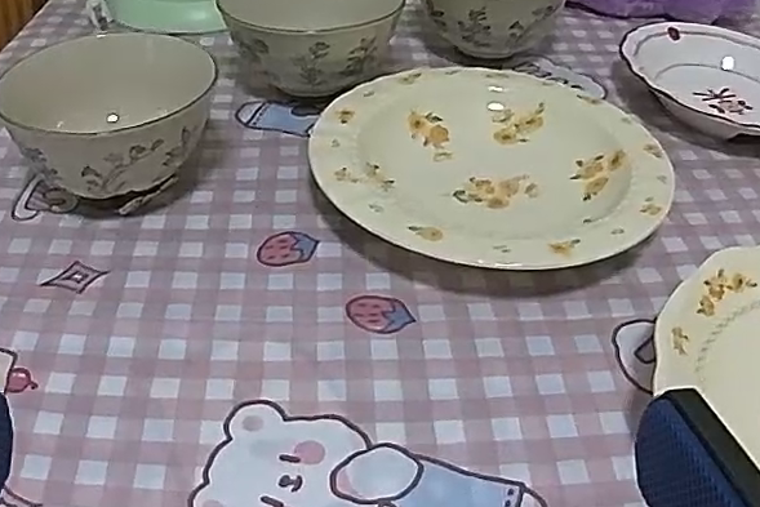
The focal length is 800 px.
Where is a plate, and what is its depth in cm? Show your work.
Pixel: (460, 165)
Edges: (310, 155), (673, 183)
Span in pixels = √((673 - 310)² + (183 - 155)²) = 364 px
Real span ≈ 20.3 cm
Depth = focal length · real span / span in pixels = 800 · 20.3 / 364 = 44.6 cm
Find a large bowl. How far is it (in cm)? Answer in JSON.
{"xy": [102, 102], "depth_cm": 47.6}
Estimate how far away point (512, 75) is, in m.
0.524
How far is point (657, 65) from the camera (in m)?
0.585
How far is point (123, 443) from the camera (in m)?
0.310
